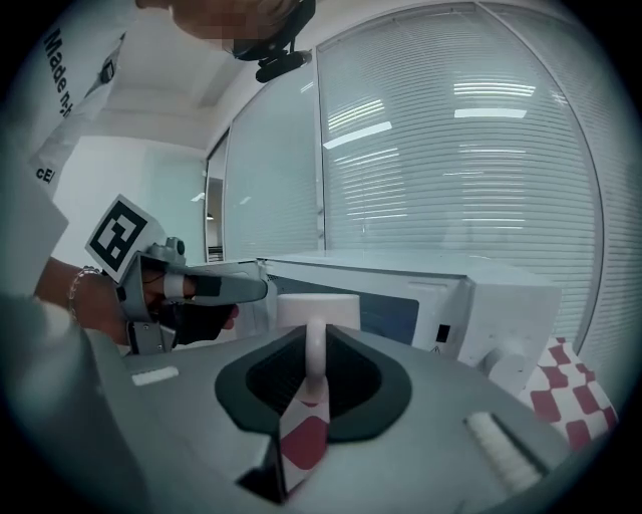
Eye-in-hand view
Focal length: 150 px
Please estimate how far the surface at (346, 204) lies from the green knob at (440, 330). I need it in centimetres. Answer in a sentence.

This image doesn't seem to have a green knob in it.

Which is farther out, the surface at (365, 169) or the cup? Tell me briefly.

Farther: the surface at (365, 169)

